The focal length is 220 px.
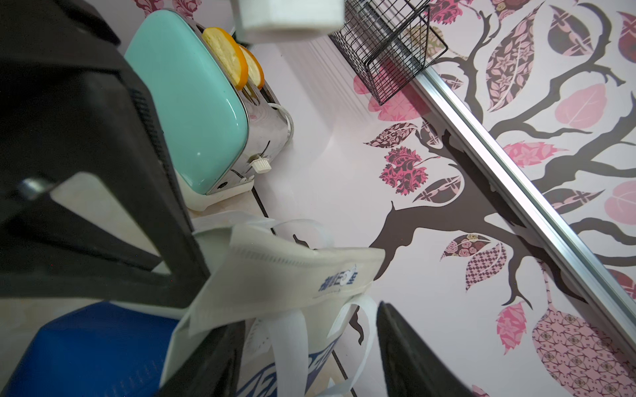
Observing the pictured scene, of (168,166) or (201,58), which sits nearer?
(168,166)

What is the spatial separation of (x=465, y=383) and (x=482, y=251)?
0.220 meters

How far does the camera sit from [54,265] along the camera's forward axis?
7.0 centimetres

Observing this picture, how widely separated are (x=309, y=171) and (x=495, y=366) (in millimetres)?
468

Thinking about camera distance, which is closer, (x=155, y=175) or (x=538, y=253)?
(x=155, y=175)

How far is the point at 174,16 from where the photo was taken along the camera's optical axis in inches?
12.95

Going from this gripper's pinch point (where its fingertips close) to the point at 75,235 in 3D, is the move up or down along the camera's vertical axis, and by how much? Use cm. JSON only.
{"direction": "up", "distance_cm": 3.5}

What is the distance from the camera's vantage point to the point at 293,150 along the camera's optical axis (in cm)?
54.7

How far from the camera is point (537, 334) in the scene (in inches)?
13.49

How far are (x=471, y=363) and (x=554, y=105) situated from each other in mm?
405

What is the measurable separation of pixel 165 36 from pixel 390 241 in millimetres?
496

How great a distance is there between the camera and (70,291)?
0.238ft

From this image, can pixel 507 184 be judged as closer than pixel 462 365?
Yes

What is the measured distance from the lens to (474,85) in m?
0.370

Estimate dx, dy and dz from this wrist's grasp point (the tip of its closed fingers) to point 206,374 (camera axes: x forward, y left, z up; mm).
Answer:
(-30, 31, 0)

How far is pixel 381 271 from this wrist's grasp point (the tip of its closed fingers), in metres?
0.400

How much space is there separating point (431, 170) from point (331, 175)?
0.650 feet

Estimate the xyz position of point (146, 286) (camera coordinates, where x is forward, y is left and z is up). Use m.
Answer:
(0.085, 0.062, -0.034)

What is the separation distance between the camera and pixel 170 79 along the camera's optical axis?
336 millimetres

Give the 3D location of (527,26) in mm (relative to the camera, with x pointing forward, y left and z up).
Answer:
(334, -328, 230)

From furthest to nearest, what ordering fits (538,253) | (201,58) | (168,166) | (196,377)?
(538,253)
(201,58)
(168,166)
(196,377)

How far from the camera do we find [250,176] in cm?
44.5

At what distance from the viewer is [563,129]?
321mm

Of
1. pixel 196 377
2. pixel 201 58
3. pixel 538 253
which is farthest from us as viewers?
pixel 538 253

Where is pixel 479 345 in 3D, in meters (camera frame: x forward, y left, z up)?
(0.378, -0.287, -0.245)

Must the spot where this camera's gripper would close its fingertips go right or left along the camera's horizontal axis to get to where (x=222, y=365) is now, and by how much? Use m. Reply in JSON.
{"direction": "left", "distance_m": 0.031}
